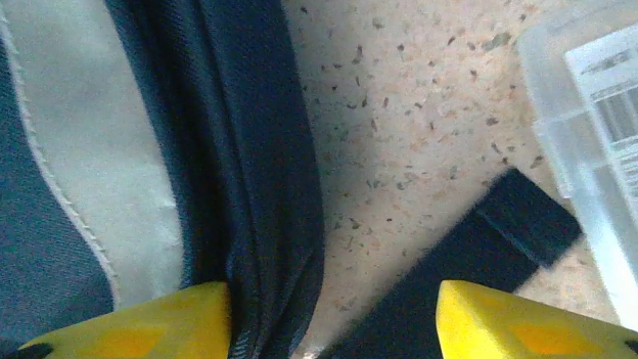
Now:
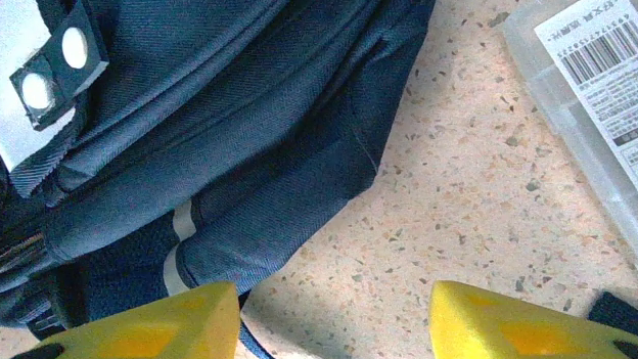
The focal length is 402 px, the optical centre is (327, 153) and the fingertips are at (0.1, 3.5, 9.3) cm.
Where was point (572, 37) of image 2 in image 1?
[615, 74]
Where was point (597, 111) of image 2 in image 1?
[631, 183]
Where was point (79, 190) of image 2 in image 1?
out of view
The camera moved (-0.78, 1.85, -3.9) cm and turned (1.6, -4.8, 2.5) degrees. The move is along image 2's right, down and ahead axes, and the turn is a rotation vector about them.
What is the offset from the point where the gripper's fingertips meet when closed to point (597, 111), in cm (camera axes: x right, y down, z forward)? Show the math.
Match in image 1: (631, 183)
Lens distortion: small
Without the rotation = (631, 183) rotated by (-1.6, 4.8, -2.5) degrees = (690, 182)
Shift in x = 690 - 597 = 93 px
Pixels from centre = 690 - 327 = 363 px
Depth = (focal length * move right - pixels from centre * move ahead) / shift = (402 * (-0.78) - 363 * (-3.9)) / 93 = (-313.56 - (-1415.7)) / 93 = 1102.14 / 93 = 11.9 cm
Right of the camera = (x - centre x) * depth / focal length = (597 - 327) * 11.9 / 402 = 8.0 cm
Down from the camera = (y - centre y) * depth / focal length = (111 - 153) * 11.9 / 402 = -1.2 cm
Offset = (right, down, depth) - fingertips = (8.0, -1.2, 11.9) - (0.1, 3.5, 9.3) = (7.9, -4.7, 2.6) cm
If I closed now, would that point be between the fingertips? no
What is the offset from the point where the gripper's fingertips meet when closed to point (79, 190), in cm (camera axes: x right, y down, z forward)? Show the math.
Match in image 1: out of view, so can't triangulate
Depth by eye ~ 17.1 cm
Right of the camera ~ -10.7 cm
Down from the camera ~ 1.6 cm
Offset = (right, down, depth) - fingertips = (-10.7, 1.6, 17.1) - (0.1, 3.5, 9.3) = (-10.8, -1.9, 7.8) cm
If I closed now, would that point be between the fingertips? no
